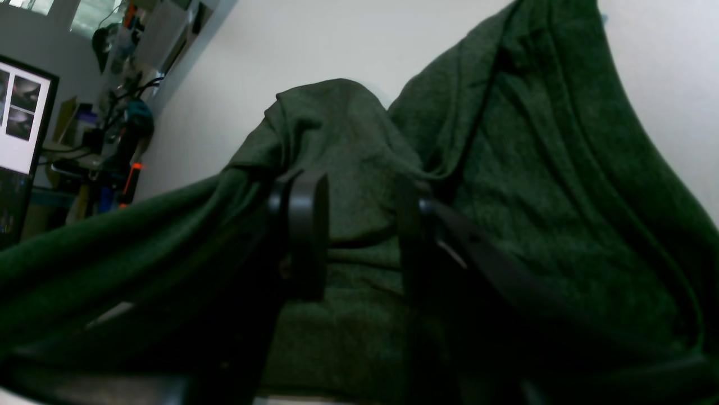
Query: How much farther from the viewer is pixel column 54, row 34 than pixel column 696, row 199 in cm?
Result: 207.5 cm
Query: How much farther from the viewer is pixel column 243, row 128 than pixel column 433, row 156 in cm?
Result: 20.3 cm
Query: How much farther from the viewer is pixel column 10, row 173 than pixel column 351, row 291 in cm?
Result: 66.7 cm
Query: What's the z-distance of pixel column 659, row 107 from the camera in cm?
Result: 12.5 cm
